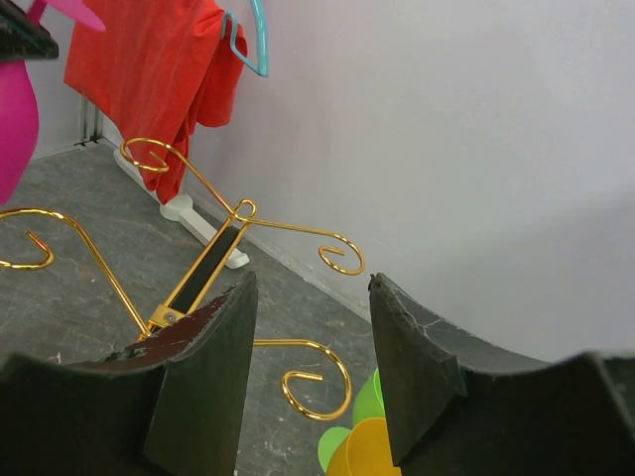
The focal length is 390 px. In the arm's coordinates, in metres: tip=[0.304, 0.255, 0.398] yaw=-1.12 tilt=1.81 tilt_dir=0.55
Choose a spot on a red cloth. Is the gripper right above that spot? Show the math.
Red cloth: pixel (162, 73)
Going straight down, the gripper lands: below the image
Error right in the image ≈ -0.159 m
Error up in the image ≈ 0.355 m
Image right, in the arm's axes = (cos(yaw), sin(yaw)) = (cos(-1.12), sin(-1.12)) = (0.436, -0.900)
Image up, in the arm's axes = (-sin(yaw), cos(yaw)) = (0.900, 0.436)
Move = error right × image right + error up × image up = -0.159 × (0.436, -0.900) + 0.355 × (0.900, 0.436) = (0.250, 0.298) m
Goal = tip + move = (0.304, 0.255) + (0.250, 0.298) = (0.554, 0.553) m
Length of the move = √(0.250² + 0.298²) = 0.389 m
Lined up (within 0.02 m)? 0.389 ≥ 0.02, so no
